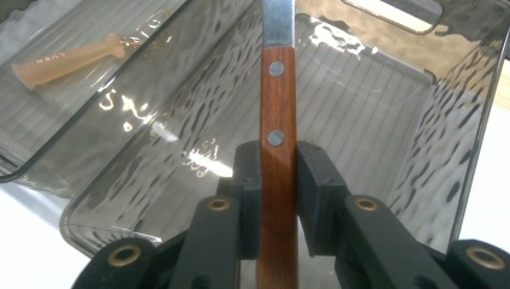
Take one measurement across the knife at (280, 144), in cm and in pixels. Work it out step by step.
Actual size ≈ 1.1 cm
Edges: (260, 144), (295, 144)
Apparent size = 295 − 260 = 35 px
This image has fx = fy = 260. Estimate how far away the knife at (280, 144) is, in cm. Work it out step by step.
Depth = focal length × actual size ÷ apparent size = 260 × 1.1 ÷ 35 = 8.2 cm
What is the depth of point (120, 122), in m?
0.161
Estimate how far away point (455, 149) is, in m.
0.150
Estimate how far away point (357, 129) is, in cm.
22.0
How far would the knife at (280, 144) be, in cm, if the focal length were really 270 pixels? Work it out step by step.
Depth = focal length × actual size ÷ apparent size = 270 × 1.1 ÷ 35 = 8.5 cm
